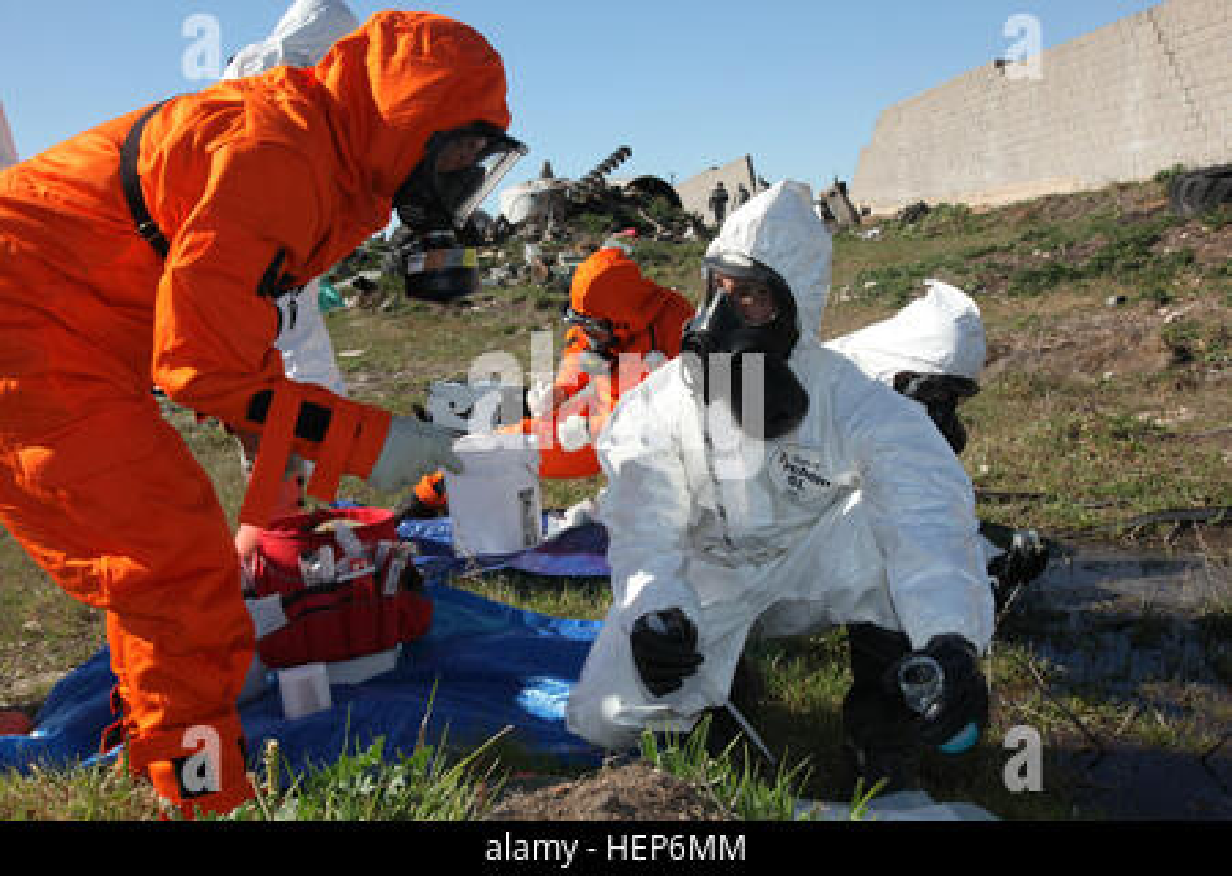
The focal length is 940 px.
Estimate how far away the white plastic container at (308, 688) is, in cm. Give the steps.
Edges: (299, 666), (309, 716)
Physical span ≈ 15.6 cm
Apparent span = √((309 - 299)² + (716 - 666)²) = 51 px
Distance from the camera = focal length · physical span / apparent span = 940 · 15.6 / 51 = 287.5 cm
